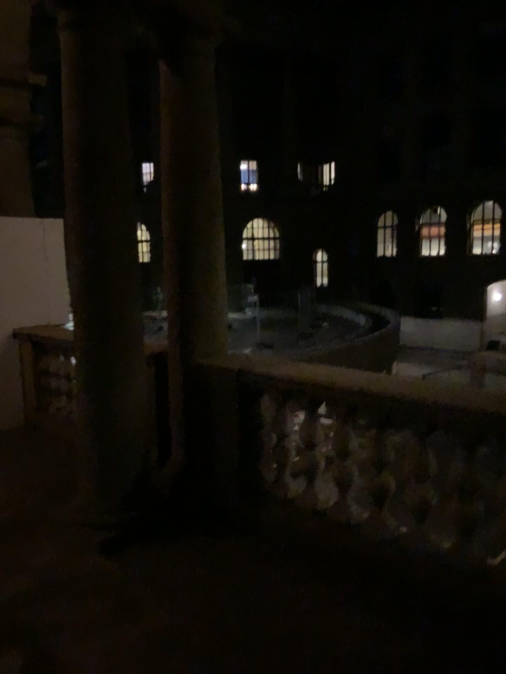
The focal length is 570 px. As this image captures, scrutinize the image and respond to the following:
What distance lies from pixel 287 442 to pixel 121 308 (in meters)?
1.22

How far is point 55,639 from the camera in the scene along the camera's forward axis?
2.43 m

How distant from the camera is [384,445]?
280cm

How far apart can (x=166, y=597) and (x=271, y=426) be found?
1.11 metres

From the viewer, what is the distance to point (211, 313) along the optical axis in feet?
12.1

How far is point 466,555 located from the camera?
2547mm

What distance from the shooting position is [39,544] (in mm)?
3230

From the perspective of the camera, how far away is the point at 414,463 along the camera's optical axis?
2.70m

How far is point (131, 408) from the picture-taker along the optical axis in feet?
11.0

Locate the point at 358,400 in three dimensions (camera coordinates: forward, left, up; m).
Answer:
(2.79, -0.53, -0.35)

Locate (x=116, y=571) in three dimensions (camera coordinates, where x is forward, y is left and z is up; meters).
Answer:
(2.94, 0.71, -1.26)

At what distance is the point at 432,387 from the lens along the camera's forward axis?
2543 mm

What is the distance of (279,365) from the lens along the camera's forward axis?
3.25m

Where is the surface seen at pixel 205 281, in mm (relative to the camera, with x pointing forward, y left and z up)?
(3660, 300, 310)
